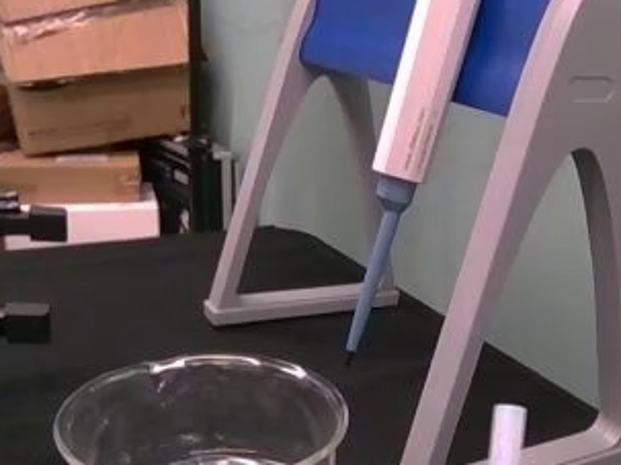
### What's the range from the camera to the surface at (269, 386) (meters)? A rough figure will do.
~0.31 m

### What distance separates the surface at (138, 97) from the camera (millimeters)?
~1931 mm

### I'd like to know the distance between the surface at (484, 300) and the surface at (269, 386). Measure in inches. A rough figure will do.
~5 in

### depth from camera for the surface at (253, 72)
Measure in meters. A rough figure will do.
~1.80 m

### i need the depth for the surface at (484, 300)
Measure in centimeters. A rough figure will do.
~38 cm

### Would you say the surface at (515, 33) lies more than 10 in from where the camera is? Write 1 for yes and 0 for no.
1

